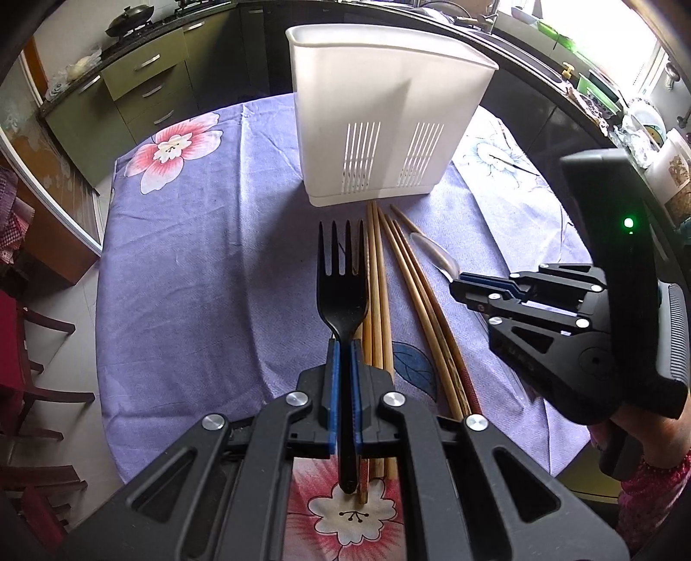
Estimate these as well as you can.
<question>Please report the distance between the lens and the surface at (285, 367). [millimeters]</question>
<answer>192 millimeters.</answer>
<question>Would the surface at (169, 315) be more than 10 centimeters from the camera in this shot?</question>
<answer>Yep.</answer>
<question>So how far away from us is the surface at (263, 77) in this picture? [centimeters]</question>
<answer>128.0 centimeters.</answer>
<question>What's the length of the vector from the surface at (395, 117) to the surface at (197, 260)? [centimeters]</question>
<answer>20.8 centimeters.</answer>
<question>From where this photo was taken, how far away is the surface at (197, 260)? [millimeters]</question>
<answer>221 millimeters.</answer>
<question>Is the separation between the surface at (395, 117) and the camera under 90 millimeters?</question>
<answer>Nope.</answer>
